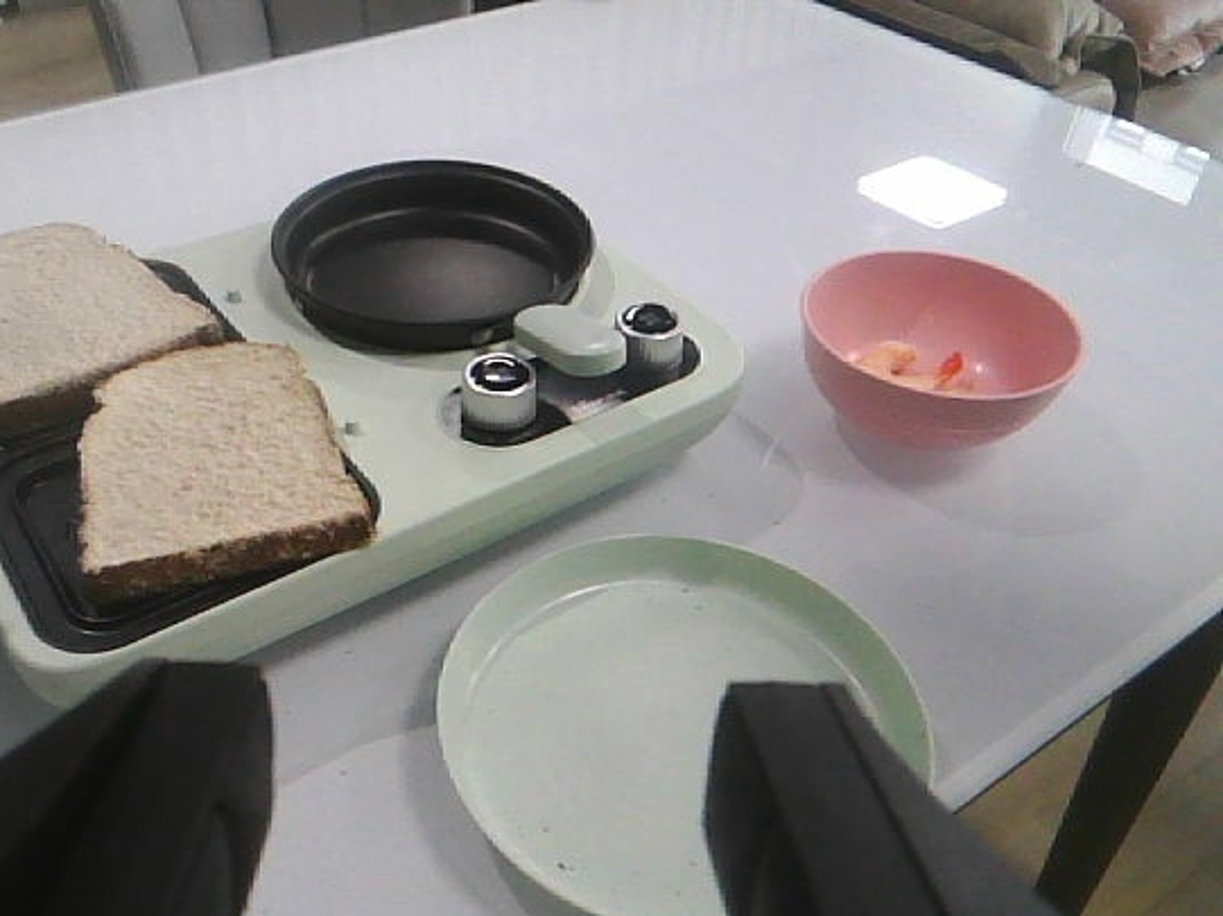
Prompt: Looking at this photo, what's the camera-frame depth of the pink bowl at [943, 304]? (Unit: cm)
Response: 61.0 cm

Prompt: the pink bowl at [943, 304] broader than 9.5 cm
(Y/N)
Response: Y

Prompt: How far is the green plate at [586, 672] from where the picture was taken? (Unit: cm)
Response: 45.5 cm

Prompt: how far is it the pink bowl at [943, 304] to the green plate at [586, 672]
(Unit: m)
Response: 0.313 m

